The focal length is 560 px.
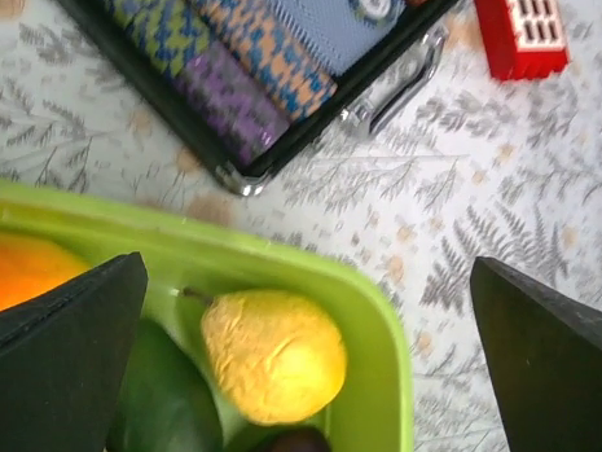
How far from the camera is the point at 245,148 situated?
32.7 cm

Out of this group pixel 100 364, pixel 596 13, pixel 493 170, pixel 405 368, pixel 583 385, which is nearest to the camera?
pixel 583 385

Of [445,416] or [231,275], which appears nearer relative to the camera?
[231,275]

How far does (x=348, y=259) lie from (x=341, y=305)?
7.5cm

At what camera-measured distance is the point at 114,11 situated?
1.012ft

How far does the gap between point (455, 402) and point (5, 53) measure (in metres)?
0.38

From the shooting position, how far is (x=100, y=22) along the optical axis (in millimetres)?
311

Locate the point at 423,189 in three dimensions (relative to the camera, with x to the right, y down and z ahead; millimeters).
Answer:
(94, -28, 425)

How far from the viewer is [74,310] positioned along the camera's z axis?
0.11 m

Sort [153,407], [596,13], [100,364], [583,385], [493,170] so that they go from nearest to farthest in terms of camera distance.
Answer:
[583,385]
[100,364]
[153,407]
[493,170]
[596,13]

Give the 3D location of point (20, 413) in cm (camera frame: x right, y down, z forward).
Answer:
(-4.4, 2.9, 9.0)

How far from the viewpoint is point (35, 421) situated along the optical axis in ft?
0.31

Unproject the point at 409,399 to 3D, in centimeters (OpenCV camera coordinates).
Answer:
(6.0, 9.4, 30.7)

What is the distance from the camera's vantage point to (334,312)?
12.92 inches

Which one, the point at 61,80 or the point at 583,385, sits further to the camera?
the point at 61,80

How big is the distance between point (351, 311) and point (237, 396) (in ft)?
0.25

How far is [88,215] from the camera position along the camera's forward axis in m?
0.25

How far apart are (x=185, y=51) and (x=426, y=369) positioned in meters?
0.27

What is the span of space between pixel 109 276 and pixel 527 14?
0.44 metres

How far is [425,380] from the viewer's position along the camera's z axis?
16.02 inches

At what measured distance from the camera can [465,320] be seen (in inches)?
16.82

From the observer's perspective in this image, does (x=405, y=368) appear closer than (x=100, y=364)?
No

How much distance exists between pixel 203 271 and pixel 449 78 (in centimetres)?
26.2
